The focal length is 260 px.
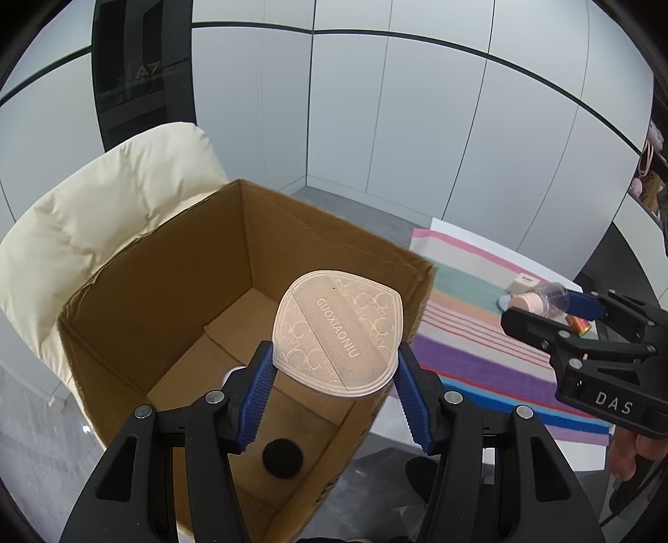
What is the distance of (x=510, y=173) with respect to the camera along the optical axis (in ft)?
3.01

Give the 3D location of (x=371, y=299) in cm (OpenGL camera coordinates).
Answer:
(1.9, -0.8, -12.1)

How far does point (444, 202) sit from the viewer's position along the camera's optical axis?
1.22m

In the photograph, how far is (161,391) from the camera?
0.30 metres

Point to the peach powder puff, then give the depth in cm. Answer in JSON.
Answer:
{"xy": [337, 330], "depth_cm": 11.5}

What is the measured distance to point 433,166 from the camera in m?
1.13

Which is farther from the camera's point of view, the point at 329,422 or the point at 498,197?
the point at 498,197

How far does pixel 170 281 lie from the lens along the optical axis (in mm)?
277

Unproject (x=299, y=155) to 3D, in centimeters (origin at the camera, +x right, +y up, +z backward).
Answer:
(-19.5, 76.7, -140.7)

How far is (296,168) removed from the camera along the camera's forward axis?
1.45 meters

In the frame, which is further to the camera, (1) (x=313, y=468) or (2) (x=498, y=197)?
(2) (x=498, y=197)

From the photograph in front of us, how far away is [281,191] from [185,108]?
81.1 cm

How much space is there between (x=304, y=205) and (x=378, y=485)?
73.2cm

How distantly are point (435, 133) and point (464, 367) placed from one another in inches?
43.99

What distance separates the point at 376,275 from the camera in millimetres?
290

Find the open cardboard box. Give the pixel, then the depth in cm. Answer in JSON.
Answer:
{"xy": [175, 267], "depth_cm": 27.8}

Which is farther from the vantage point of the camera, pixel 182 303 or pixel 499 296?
pixel 499 296

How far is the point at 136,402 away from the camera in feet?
0.77

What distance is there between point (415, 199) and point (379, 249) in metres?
1.19
